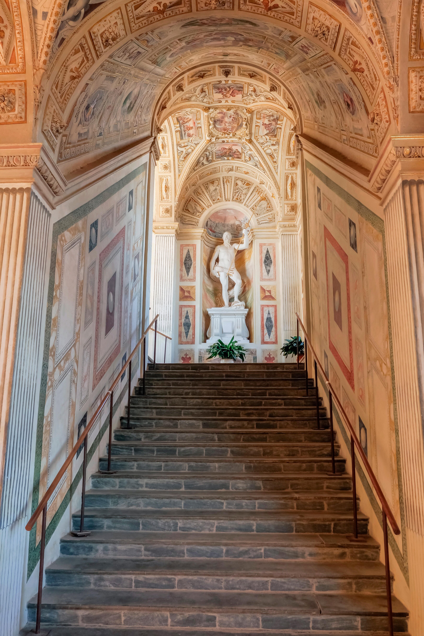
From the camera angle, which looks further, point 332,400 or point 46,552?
point 332,400

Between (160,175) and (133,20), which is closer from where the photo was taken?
(133,20)

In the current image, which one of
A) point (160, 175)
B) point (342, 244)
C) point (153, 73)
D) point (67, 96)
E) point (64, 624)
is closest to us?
point (64, 624)

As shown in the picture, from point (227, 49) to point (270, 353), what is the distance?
8.17 meters

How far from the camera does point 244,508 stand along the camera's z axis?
5.25m

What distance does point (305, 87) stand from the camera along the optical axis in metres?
7.69

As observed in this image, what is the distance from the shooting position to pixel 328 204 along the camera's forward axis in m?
6.96

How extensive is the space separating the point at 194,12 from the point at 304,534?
634 centimetres

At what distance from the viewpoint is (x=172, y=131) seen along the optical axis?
43.0 feet

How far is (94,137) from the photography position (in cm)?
631

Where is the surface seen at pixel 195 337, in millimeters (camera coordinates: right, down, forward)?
(-478, 582, 14289)

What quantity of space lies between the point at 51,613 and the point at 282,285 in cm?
1123

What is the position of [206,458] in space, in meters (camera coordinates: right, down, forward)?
(-0.06, 1.75, 6.03)

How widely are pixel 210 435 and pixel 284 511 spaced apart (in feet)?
5.40

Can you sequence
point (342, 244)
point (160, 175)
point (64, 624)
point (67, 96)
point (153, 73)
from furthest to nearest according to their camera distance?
point (160, 175), point (153, 73), point (342, 244), point (67, 96), point (64, 624)

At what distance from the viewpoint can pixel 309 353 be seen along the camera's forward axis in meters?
9.04

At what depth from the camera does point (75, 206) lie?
5.54 meters

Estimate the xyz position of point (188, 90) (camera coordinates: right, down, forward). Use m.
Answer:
(-0.50, -4.77, 10.15)

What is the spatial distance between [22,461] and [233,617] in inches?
84.9

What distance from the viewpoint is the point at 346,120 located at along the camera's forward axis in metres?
6.03

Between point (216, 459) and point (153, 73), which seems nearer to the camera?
point (216, 459)

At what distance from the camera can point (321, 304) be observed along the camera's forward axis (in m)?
7.55

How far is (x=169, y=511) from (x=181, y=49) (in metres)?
6.81
